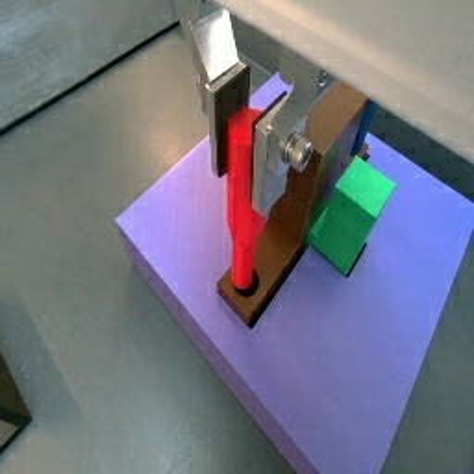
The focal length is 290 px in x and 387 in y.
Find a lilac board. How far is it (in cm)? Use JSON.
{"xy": [332, 365], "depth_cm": 19.3}
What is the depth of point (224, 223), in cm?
24.2
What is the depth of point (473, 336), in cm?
25.9
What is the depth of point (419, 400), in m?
0.234
